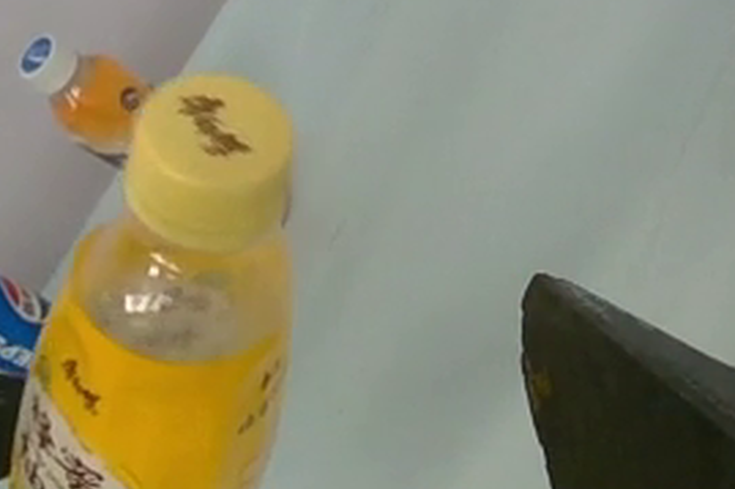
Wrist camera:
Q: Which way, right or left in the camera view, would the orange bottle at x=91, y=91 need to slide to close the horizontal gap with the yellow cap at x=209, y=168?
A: right
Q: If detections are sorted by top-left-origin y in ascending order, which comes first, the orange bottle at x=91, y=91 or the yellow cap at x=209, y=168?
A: the orange bottle
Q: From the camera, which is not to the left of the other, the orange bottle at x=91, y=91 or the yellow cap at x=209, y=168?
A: the yellow cap
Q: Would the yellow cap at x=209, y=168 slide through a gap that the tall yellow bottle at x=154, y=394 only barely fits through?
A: yes
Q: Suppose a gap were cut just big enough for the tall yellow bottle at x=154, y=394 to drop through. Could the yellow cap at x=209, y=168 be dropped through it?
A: yes
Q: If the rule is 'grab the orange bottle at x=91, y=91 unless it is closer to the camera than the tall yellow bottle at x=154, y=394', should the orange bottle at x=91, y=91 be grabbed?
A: yes
